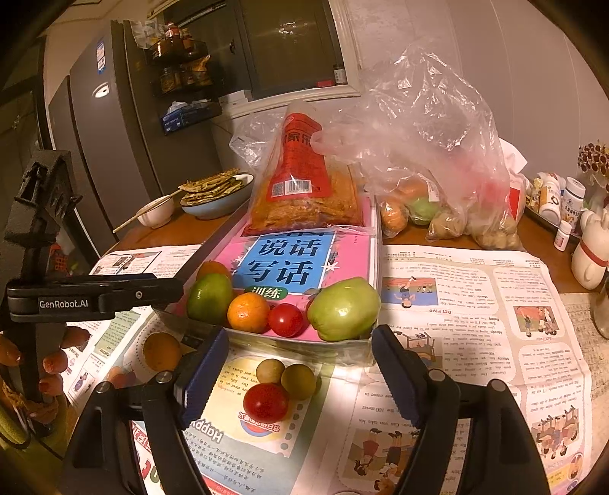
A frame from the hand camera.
How wide must the gripper open to fit around the green fruit at (343, 312)? Round it.
Answer: About 2 inches.
What is the direct line distance between the small brown-yellow fruit at (269, 370) and the green fruit at (343, 312)? Round it.
Answer: About 3 inches.
Estimate depth: the green fruit at (343, 312). Round it.
Answer: About 6 inches.
